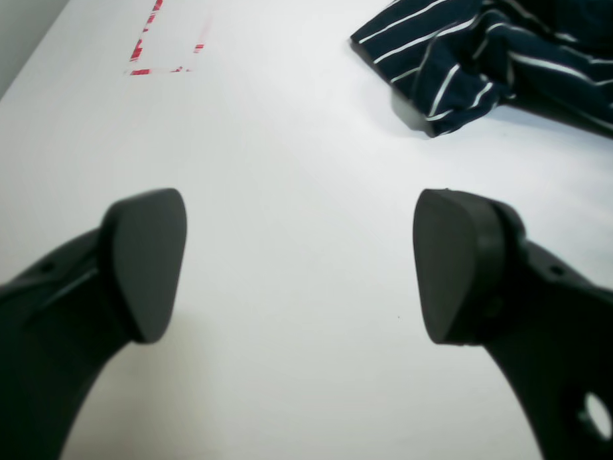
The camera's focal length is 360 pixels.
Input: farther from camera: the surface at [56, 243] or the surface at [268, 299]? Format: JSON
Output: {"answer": "surface at [56, 243]"}
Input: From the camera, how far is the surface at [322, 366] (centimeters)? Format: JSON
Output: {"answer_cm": 20.2}
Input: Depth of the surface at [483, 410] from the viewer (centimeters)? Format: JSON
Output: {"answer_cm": 17.4}
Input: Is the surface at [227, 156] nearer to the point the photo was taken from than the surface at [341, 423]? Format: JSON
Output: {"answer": false}
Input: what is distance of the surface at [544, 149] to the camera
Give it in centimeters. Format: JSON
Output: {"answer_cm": 24.2}
